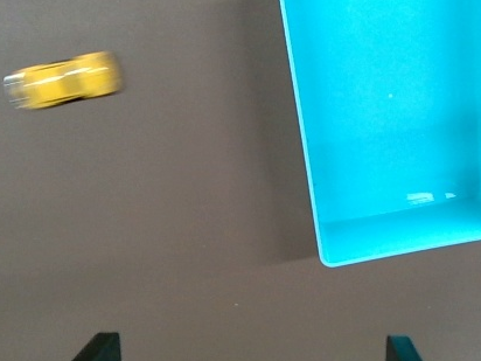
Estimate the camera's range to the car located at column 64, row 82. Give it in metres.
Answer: Its depth is about 0.517m.
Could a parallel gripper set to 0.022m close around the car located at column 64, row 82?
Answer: No.
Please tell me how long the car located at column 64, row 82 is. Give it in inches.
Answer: I'd guess 5.4in.
